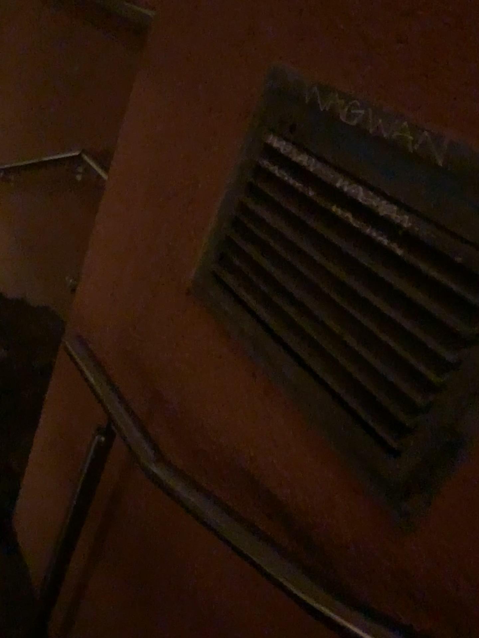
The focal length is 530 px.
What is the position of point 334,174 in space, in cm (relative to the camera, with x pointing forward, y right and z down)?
(67, 12, -17)

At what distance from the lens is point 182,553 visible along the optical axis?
3.15ft

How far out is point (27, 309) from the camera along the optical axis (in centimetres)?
284

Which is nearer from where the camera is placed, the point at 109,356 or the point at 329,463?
the point at 329,463

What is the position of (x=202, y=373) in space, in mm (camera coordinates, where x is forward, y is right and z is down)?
(901, -62, 104)

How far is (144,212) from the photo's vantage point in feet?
3.49

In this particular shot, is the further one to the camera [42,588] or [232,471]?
[42,588]

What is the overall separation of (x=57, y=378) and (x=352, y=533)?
105cm

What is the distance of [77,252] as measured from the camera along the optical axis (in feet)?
9.07

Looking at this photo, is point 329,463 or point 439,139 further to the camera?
point 329,463

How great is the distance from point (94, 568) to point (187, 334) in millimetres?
679

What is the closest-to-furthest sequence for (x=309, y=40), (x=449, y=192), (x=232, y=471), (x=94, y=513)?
(x=449, y=192), (x=309, y=40), (x=232, y=471), (x=94, y=513)

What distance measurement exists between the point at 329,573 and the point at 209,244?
20.2 inches

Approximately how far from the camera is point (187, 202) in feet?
3.15

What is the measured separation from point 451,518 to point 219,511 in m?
0.30

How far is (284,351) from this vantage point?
0.73m

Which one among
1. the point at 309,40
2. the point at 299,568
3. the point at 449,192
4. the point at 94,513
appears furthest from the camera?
the point at 94,513

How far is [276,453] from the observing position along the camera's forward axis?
0.76 m

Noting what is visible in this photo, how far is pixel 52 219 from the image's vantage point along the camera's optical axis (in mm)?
3074

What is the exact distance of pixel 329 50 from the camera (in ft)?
2.31

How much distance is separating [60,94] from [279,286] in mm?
2775

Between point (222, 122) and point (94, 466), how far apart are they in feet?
2.20

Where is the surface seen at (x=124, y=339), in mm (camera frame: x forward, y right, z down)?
(1132, -242, 57)
